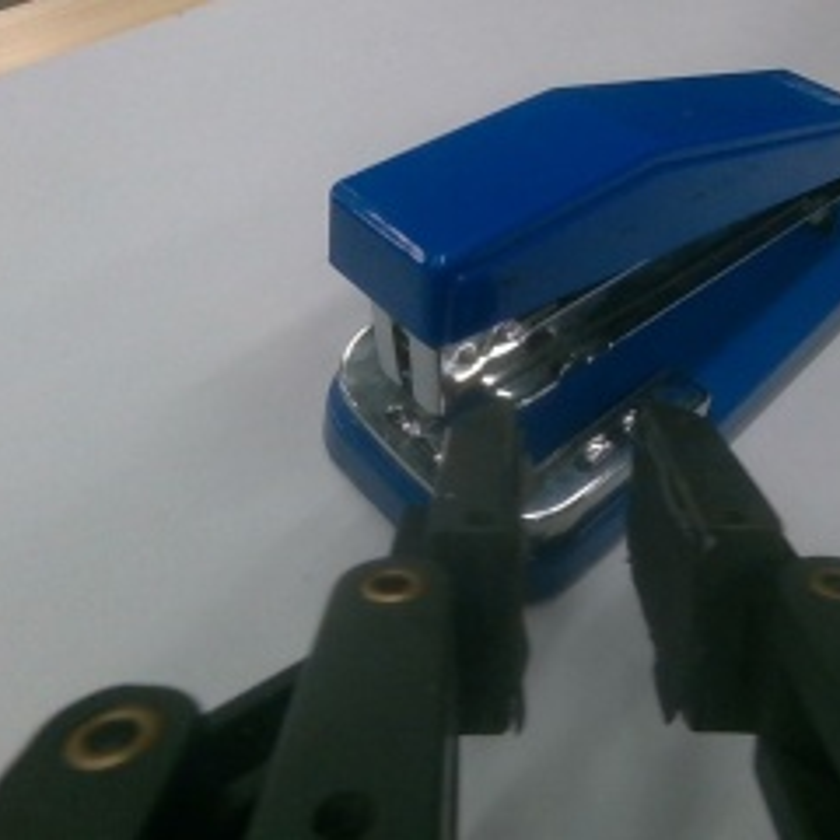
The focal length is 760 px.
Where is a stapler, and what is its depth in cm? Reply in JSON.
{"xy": [610, 253], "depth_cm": 10.8}
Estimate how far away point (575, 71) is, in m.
0.225
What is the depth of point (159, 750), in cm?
5.7
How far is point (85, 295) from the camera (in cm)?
16.7
